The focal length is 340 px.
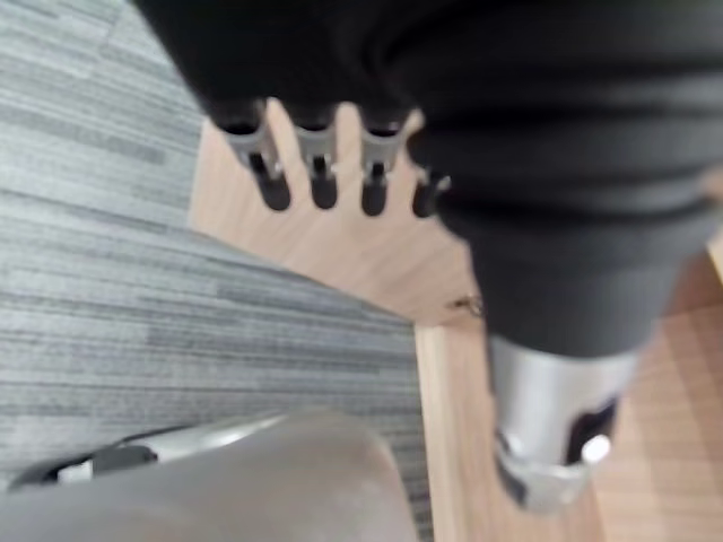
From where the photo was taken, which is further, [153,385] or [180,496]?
[153,385]

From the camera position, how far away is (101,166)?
1.575ft

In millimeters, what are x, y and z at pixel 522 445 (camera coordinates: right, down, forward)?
(29, 32, 64)

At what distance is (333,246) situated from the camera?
0.436m

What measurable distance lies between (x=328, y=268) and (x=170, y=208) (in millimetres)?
253

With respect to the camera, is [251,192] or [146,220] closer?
[251,192]

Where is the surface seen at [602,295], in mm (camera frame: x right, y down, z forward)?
(31, 2, 45)

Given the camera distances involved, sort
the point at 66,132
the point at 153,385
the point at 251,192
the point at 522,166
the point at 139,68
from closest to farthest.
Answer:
1. the point at 522,166
2. the point at 251,192
3. the point at 153,385
4. the point at 66,132
5. the point at 139,68

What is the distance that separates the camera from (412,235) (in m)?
0.388

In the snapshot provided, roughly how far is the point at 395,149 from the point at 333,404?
473 mm

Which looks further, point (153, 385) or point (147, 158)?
point (147, 158)

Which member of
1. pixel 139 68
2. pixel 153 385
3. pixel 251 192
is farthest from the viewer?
pixel 139 68

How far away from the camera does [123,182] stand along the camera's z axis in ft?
1.599

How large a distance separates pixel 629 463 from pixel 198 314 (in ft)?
2.455

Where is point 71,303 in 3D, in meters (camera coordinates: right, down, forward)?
(-0.356, 0.030, 0.407)

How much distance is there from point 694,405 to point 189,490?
712mm

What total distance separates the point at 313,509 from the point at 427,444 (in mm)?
512

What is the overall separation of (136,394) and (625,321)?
49.5 cm

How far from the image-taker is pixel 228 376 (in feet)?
1.524

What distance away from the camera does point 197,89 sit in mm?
76

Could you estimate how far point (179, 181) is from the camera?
0.529 meters

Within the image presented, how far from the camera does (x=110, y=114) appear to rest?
51.3 cm

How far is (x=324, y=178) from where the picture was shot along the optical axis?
161mm
